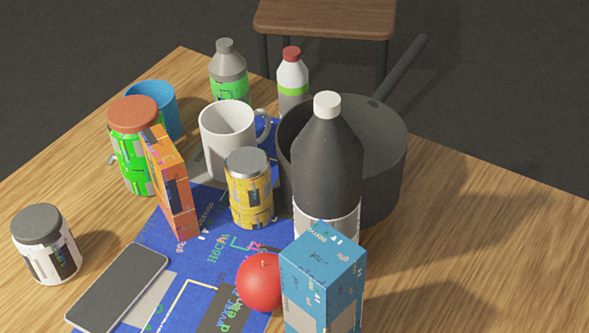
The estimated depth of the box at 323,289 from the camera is 66.4 cm.
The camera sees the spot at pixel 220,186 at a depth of 104.0 cm.
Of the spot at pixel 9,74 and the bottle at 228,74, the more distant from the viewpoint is the spot at pixel 9,74.
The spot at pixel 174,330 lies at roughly 85.3 cm from the camera.
